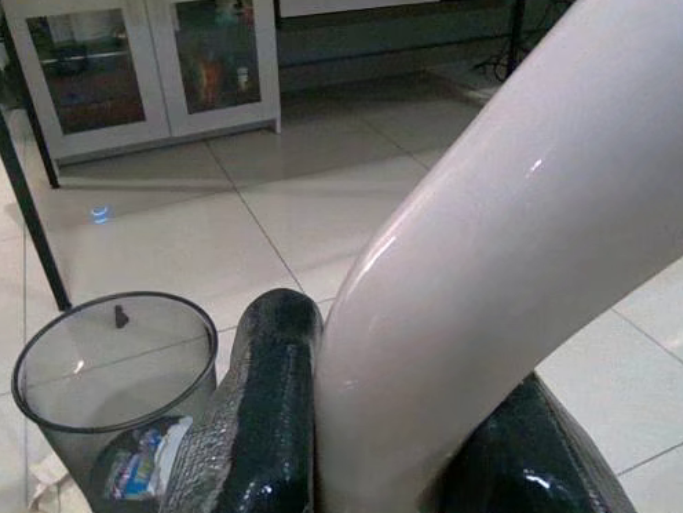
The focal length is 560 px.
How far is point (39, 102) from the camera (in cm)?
133.8
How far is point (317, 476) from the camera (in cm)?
6.8
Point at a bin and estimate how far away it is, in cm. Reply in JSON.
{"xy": [119, 370], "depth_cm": 80.6}
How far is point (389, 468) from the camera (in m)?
0.064
